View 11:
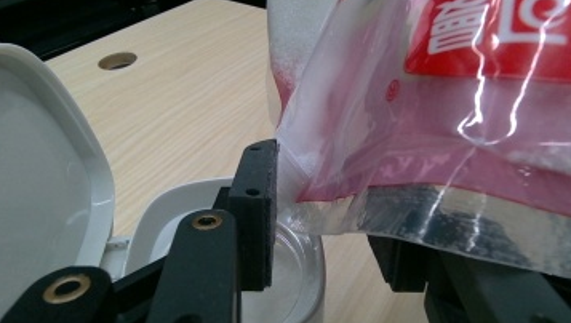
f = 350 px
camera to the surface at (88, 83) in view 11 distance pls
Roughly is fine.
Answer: 17 inches.
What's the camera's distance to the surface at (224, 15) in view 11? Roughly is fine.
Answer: 22 inches.
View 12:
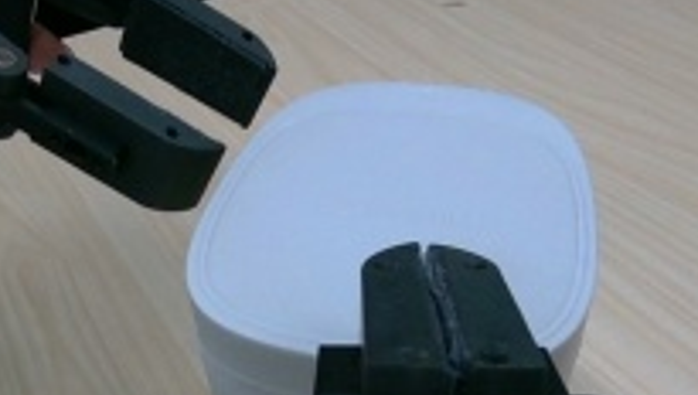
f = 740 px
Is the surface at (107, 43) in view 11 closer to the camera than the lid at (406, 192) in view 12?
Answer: Nope.
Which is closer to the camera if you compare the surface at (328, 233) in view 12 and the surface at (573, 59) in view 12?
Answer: The surface at (328, 233) in view 12.
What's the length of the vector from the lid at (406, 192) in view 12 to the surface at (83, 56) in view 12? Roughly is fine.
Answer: 14 inches.
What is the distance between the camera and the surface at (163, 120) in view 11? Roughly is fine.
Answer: 14 inches.
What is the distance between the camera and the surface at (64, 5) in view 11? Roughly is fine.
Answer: 48 inches.
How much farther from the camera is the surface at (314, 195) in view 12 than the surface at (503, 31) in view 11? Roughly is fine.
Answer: 3 inches.
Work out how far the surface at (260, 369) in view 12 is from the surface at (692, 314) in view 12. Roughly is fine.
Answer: 8 inches.
